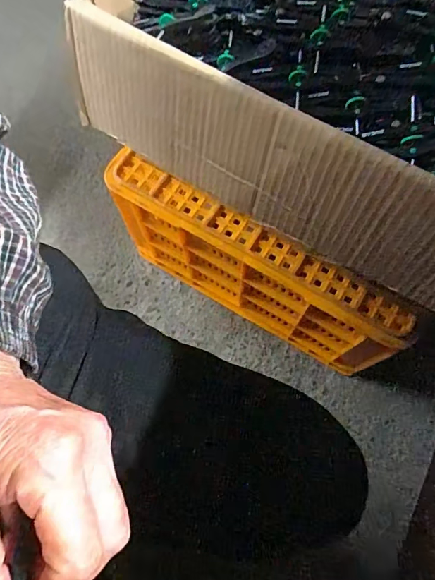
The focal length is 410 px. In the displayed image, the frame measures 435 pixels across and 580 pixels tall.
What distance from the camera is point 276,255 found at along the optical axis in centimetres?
56.1

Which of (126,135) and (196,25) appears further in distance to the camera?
(126,135)

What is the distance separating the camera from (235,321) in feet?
2.65

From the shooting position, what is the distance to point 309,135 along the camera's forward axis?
0.32m

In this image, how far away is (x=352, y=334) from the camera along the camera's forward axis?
0.58 m

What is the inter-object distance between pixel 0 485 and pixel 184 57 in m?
0.33

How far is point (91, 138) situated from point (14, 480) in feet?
3.08

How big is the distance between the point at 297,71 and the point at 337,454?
1.107ft

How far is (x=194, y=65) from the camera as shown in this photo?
0.34m

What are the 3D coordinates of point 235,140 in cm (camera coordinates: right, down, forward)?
(1.6, -13.1, 36.1)

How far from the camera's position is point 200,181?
0.42 meters

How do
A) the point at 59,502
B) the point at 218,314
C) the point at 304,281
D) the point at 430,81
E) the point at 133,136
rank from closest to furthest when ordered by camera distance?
the point at 59,502 < the point at 430,81 < the point at 133,136 < the point at 304,281 < the point at 218,314

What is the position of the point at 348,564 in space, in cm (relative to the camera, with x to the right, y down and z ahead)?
(11.5, 24.0, 35.7)

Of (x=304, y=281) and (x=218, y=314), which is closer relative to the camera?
(x=304, y=281)

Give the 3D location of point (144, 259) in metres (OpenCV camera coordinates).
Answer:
(-0.152, -0.064, 0.854)

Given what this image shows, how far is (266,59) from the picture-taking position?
14.51 inches

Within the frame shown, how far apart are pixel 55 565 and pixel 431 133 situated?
370 mm

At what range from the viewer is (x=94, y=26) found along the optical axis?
0.38 metres

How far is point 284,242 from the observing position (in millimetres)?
555

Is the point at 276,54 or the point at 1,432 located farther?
the point at 276,54

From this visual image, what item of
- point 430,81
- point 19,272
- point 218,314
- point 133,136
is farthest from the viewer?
point 218,314

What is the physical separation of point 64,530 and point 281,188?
0.31m

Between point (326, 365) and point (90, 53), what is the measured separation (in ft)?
2.04
